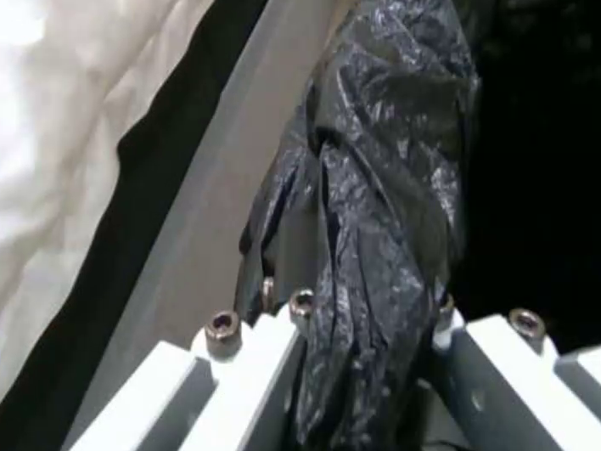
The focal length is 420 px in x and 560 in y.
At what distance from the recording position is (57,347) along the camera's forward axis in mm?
371

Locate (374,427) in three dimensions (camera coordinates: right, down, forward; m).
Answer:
(0.016, 0.031, 0.087)

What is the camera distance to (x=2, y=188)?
0.262 meters

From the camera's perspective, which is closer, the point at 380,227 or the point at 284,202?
the point at 380,227

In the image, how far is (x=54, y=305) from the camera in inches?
12.42

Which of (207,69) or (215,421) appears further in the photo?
(207,69)

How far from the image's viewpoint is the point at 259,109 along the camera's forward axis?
0.680 metres

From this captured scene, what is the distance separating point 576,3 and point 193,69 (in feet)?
1.607

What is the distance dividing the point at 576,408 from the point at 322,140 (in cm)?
7.2

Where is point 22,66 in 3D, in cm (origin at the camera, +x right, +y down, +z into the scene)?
(-18.4, -7.9, 27.2)

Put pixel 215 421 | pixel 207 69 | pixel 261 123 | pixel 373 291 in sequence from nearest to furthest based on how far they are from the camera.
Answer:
pixel 215 421 < pixel 373 291 < pixel 207 69 < pixel 261 123

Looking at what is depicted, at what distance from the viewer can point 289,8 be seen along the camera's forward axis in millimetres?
792

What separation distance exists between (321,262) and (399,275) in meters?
0.018

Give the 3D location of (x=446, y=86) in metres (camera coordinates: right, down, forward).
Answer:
(0.040, -0.029, 0.113)

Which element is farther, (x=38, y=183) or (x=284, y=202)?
(x=38, y=183)

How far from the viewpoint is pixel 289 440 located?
8.8cm

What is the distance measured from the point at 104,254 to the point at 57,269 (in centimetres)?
10.5

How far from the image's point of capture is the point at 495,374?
78mm

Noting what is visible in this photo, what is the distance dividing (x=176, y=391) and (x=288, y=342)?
24mm

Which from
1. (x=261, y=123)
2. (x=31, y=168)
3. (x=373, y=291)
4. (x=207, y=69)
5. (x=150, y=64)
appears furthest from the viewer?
(x=261, y=123)

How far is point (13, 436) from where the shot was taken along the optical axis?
0.335 meters

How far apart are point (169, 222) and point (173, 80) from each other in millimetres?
134

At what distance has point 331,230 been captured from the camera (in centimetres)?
10.1
